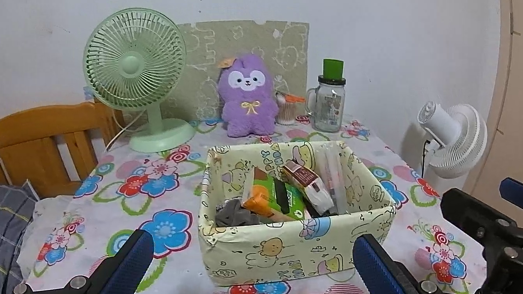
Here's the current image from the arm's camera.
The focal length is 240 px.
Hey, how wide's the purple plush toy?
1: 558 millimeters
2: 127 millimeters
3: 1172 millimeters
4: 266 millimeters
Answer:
2
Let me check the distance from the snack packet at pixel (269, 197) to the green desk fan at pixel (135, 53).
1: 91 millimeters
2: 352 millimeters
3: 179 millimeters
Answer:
2
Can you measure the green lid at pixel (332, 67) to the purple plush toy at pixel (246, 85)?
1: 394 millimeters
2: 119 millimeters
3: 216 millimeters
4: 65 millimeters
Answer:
3
